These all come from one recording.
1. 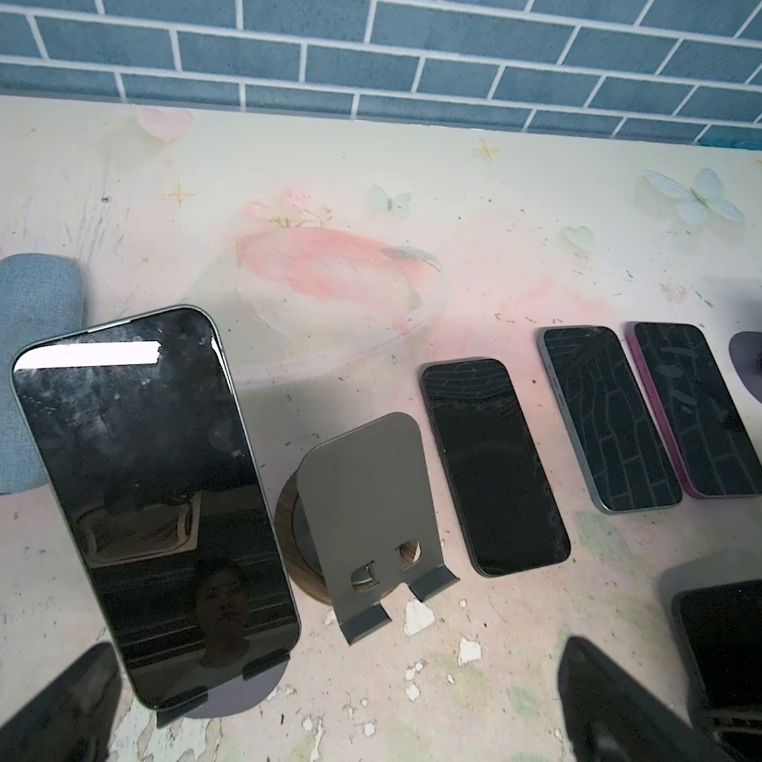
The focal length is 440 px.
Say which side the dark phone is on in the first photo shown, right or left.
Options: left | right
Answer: left
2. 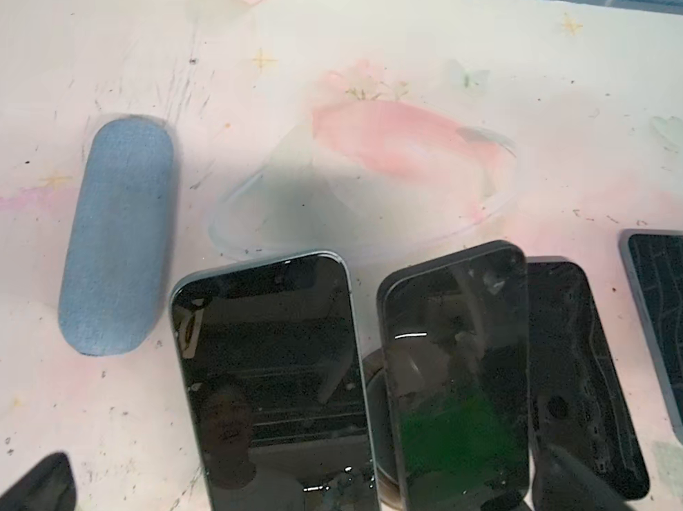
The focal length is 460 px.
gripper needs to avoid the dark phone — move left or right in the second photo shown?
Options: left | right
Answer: left
